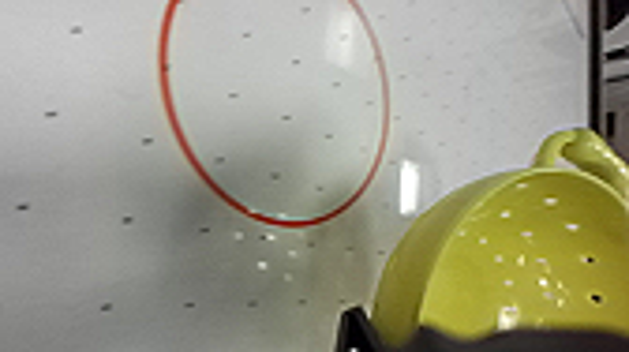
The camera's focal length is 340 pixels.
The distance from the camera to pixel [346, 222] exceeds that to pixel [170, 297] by 0.06 meters.
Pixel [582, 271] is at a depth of 0.16 meters.
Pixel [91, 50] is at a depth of 0.10 meters.
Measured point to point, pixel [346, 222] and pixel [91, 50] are 0.12 meters apart.
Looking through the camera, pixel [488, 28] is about 0.29 meters away.
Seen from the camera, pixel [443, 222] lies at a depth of 0.11 meters.
